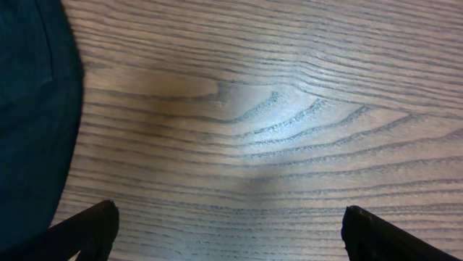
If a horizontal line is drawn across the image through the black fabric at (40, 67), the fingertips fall below it.
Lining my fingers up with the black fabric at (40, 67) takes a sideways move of 11.5 centimeters left.
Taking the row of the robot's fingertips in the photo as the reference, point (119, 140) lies above it.
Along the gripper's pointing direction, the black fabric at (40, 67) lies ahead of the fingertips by 7.3 centimeters.
